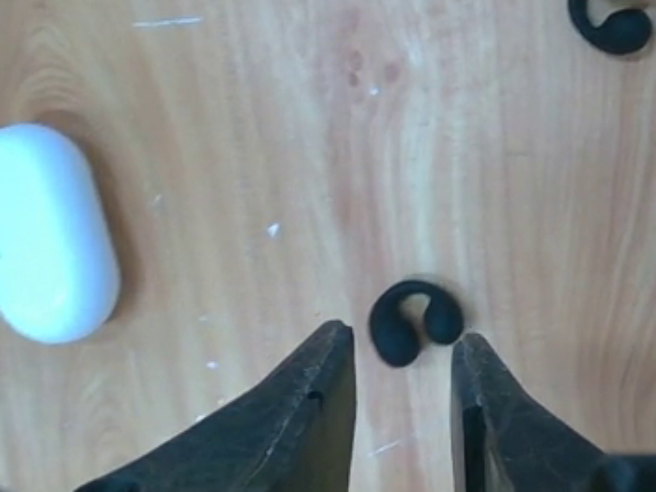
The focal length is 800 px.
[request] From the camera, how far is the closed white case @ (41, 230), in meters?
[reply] Its depth is about 0.245 m.
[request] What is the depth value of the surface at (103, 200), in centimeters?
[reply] Looks like 26.4 cm.
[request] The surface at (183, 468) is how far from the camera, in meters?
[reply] 0.085 m, roughly.
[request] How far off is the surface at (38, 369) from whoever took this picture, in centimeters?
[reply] Estimated at 27.9 cm.
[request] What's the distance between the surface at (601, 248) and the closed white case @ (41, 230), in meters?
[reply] Approximately 0.160 m.
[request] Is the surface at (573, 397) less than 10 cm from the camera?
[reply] no
